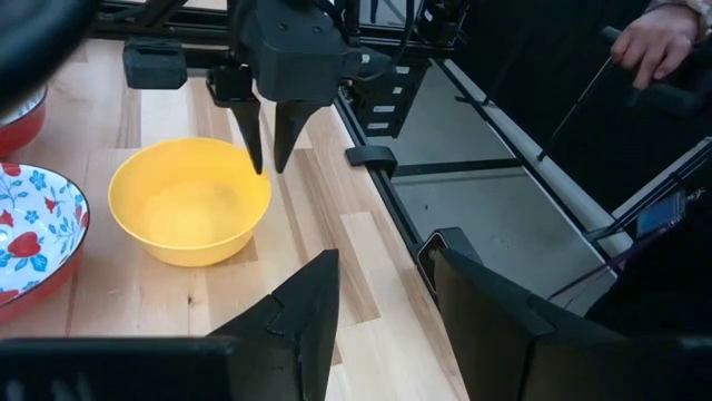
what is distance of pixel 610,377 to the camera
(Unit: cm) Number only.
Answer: 4.4
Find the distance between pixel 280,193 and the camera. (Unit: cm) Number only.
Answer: 36.6
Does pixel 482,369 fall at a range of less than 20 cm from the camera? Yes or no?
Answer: Yes.
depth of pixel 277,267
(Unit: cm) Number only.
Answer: 30.9
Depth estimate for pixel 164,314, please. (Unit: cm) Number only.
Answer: 26.2
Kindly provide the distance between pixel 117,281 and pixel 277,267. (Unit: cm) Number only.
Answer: 11.9
